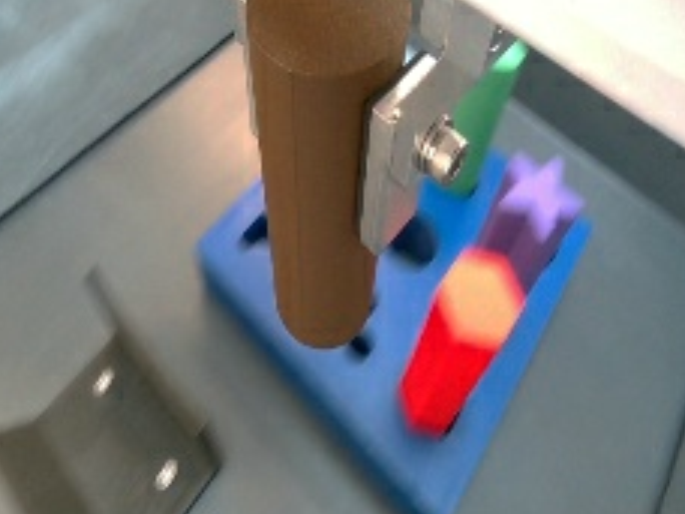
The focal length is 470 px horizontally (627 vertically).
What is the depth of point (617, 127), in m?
0.447
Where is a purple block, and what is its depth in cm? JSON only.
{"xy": [533, 211], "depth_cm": 25.7}
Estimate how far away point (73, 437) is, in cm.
34.1
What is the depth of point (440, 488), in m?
0.293
